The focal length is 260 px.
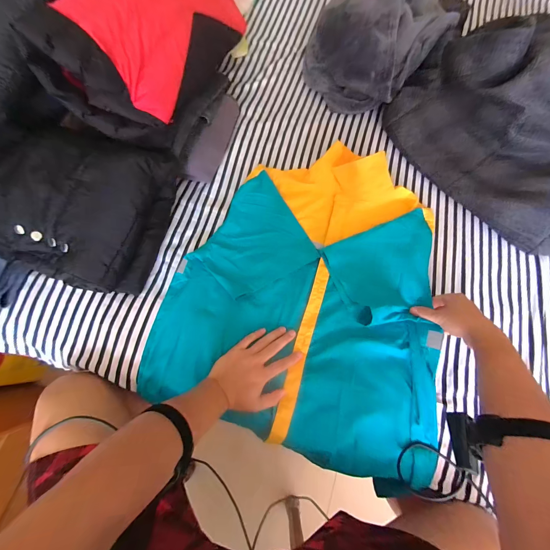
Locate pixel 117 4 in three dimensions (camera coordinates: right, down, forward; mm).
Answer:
(-255, -438, 417)

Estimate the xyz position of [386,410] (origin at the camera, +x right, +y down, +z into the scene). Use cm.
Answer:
(20.1, 24.4, 46.3)

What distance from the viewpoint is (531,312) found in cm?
52.0

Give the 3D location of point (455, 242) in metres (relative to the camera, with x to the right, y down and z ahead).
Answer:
(0.397, -0.071, 0.565)

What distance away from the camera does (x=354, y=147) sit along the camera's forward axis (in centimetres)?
64.1

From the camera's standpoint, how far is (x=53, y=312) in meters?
0.493

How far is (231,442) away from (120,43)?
1110 millimetres

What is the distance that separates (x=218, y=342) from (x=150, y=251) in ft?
0.753

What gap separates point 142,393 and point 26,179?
1.375ft

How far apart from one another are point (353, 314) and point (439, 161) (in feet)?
1.402

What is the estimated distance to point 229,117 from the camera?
0.657 metres

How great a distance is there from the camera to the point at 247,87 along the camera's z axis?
2.278ft

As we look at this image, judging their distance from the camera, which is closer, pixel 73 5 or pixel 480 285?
pixel 73 5

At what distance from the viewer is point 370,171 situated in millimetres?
572

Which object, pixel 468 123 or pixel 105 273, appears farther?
pixel 468 123

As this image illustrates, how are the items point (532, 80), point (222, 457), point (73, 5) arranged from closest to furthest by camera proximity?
1. point (73, 5)
2. point (532, 80)
3. point (222, 457)

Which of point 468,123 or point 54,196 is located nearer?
point 54,196

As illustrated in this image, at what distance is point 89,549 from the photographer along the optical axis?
196mm

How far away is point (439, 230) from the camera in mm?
576

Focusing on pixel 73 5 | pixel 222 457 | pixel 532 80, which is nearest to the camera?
pixel 73 5

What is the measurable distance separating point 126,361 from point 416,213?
660 mm

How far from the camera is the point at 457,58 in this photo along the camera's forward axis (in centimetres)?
53.1

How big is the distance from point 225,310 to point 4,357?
2.370 feet
